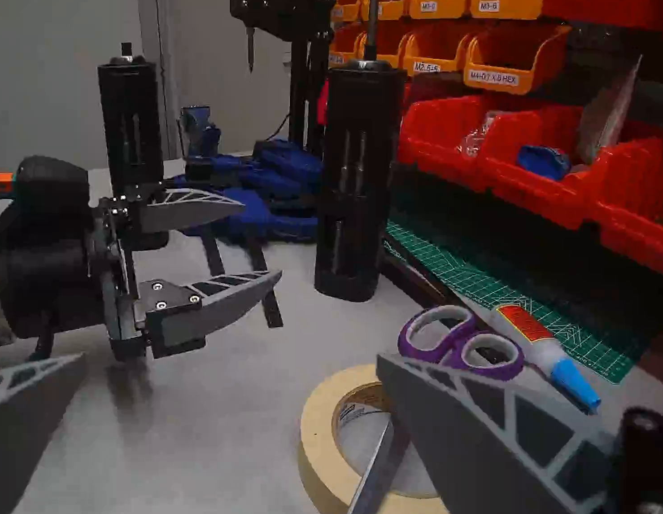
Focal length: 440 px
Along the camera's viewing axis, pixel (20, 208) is 21 centimetres out.
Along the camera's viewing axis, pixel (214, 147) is 75 centimetres out.
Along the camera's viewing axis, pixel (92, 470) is 22 centimetres out.
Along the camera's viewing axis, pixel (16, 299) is 21 centimetres out.
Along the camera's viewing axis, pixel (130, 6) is 183 centimetres out.
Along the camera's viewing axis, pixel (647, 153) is 35 centimetres out.
